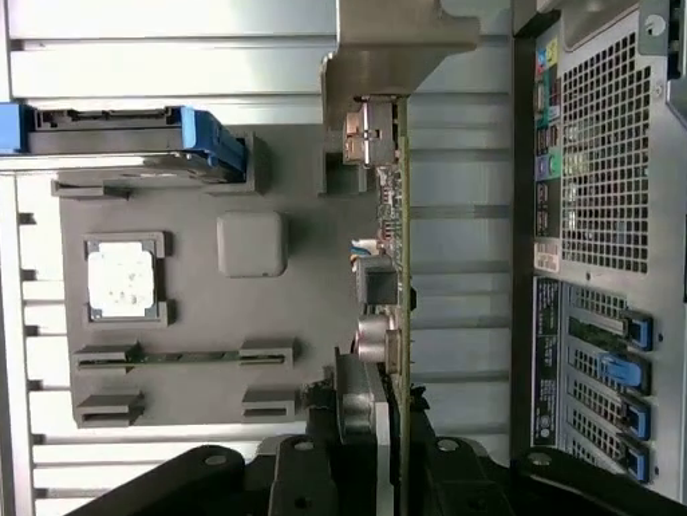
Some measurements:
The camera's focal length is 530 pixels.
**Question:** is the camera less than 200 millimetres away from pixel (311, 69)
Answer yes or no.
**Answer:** no

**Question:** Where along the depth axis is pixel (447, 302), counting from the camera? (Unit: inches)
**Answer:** approx. 15 inches

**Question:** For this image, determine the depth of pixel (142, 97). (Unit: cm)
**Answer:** approx. 36 centimetres

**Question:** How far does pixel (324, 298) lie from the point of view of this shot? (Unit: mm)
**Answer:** approx. 372 millimetres

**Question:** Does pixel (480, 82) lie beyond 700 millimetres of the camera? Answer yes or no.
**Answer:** no

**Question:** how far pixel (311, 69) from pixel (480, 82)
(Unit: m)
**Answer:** approx. 0.12 metres

